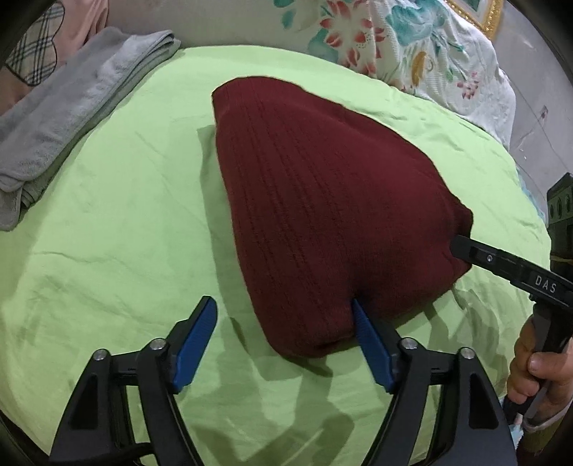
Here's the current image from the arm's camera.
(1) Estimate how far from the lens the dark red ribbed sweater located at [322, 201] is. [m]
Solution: 0.12 metres
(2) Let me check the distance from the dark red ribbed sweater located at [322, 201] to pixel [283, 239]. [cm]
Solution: 3 centimetres
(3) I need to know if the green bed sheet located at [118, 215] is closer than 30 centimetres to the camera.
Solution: yes
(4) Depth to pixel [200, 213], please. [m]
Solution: 0.17 metres
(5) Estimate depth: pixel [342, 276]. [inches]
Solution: 4 inches
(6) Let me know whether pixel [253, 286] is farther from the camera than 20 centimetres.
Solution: no
